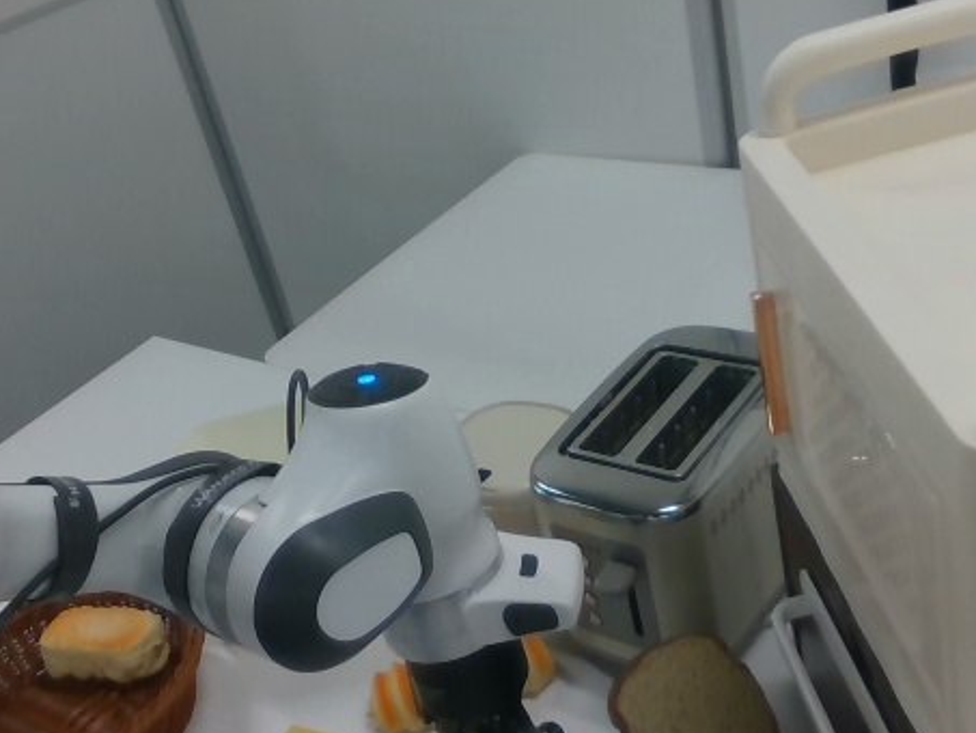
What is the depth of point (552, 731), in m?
0.807
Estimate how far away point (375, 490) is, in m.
0.708
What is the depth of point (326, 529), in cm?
68.5
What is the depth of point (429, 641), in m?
0.775
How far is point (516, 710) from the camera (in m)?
0.823
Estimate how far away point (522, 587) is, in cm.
77.4
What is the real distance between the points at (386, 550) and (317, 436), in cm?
7.3
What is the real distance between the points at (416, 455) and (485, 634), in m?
0.127
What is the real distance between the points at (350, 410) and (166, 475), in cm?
12.9
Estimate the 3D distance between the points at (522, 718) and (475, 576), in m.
0.117
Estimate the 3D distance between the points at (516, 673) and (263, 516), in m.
0.215
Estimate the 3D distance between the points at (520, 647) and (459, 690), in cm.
5.0
